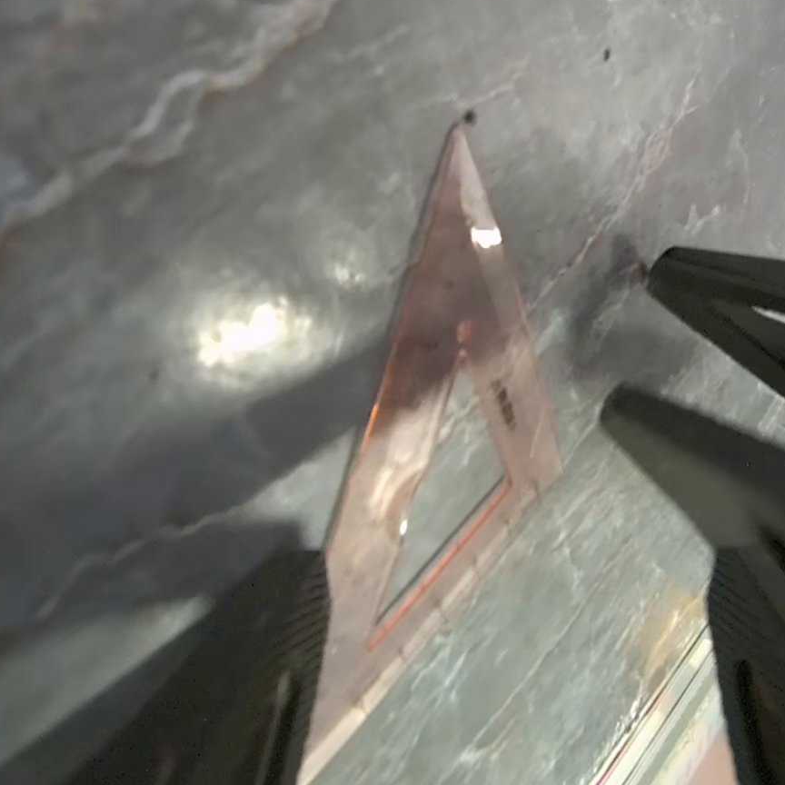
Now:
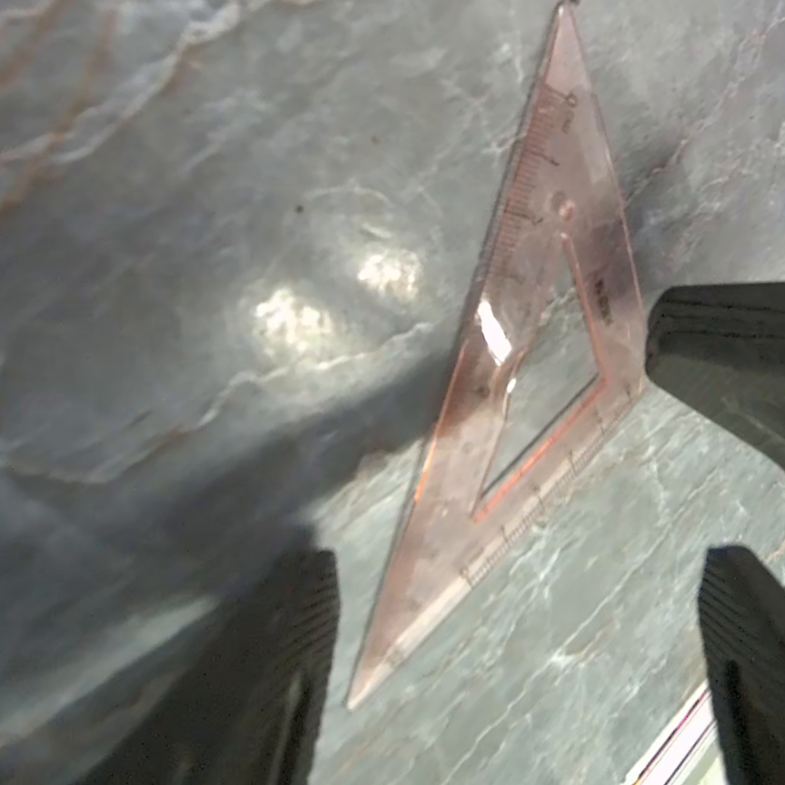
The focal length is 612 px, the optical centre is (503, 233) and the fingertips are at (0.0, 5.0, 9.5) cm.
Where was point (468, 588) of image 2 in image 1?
[363, 716]
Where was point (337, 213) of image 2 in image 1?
[200, 371]
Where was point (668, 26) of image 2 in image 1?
[572, 133]
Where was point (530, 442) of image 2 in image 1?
[431, 555]
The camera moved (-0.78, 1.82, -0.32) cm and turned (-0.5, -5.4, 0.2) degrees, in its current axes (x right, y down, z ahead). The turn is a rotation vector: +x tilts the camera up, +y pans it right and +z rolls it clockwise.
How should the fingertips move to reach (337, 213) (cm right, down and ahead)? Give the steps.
Match in image 1: (200, 371)
Lens distortion: small
Corrected for the turn = (200, 371) rotated by (0.5, 5.4, -0.2) degrees = (270, 361)
Disparity in y = 361 - 213 = 148 px
Pixels from centre = 361 - 233 = 128 px
Depth = (focal length * move down - pixels from centre * move ahead) / disparity = (612 * 1.82 - 128 * (-0.32)) / 148 = (1113.84 - (-40.96)) / 148 = 1154.8 / 148 = 7.8 cm
Right of the camera = (x - centre x) * depth / focal length = (337 - 503) * 7.8 / 612 = -2.1 cm
Down from the camera = (y - centre y) * depth / focal length = (213 - 233) * 7.8 / 612 = -0.3 cm
Offset = (right, down, depth) - fingertips = (-2.1, -0.3, 7.8) - (0.0, 5.0, 9.5) = (-2.1, -5.3, -1.7) cm
Between the fingers? no
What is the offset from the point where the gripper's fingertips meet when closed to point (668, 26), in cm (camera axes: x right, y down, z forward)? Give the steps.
Match in image 1: (572, 133)
Lens distortion: small, but non-square pixels can throw off triangulation
Depth: about 11.7 cm
Right of the camera: about 3.1 cm
Down from the camera: about -3.7 cm
Offset = (right, down, depth) - fingertips = (3.1, -3.7, 11.7) - (0.0, 5.0, 9.5) = (3.1, -8.7, 2.2) cm
Between the fingers? no
